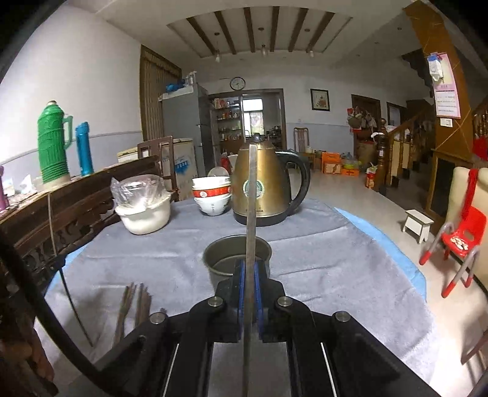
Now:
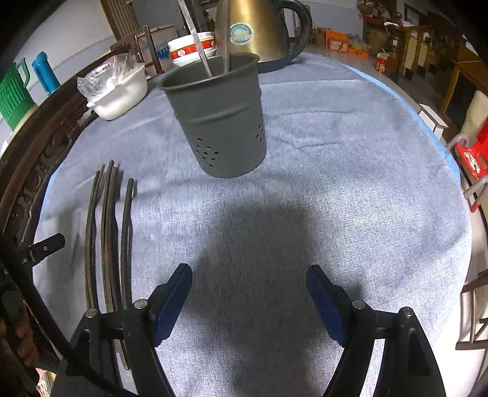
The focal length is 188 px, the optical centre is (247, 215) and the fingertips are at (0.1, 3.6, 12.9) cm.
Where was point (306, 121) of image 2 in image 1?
[299, 280]
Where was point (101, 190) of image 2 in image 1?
[130, 304]
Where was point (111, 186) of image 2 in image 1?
[143, 307]
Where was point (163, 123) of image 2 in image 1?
[186, 264]
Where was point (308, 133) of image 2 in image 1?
[300, 291]
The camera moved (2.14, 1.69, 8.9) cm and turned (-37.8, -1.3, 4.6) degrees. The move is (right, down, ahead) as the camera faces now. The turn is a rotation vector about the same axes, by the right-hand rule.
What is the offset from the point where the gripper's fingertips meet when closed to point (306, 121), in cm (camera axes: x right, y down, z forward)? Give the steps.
Same point in image 1: (299, 280)
Lens distortion: too large to triangulate
Estimated depth ≈ 20.7 cm
Right of the camera ≈ 7.5 cm
Down from the camera ≈ -11.8 cm
From the fingertips = (right, down, depth) - fingertips = (7.5, -11.8, 20.7) - (0.1, 3.6, 12.9) = (7.4, -15.4, 7.8) cm
Would the fingertips close on that exact spot? no
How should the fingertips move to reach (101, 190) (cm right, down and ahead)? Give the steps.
Same point in image 1: (130, 304)
Lens distortion: too large to triangulate
Estimated depth ≈ 21.3 cm
Right of the camera ≈ -21.3 cm
Down from the camera ≈ -3.7 cm
From the fingertips = (right, down, depth) - fingertips = (-21.3, -3.7, 21.3) - (0.1, 3.6, 12.9) = (-21.4, -7.3, 8.4) cm
Would the fingertips close on that exact spot? no
